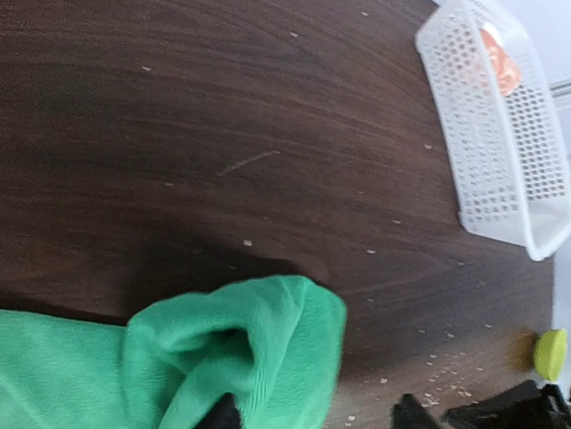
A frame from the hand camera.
Left/right direction to push the white plastic basket at (505,143) to the green towel at (83,392): left.
In this shot, the vertical image direction of the white plastic basket at (505,143) with respect to the green towel at (83,392) is up.
Along the camera's depth axis, the white plastic basket at (505,143) relative to the green towel at (83,392) is farther.
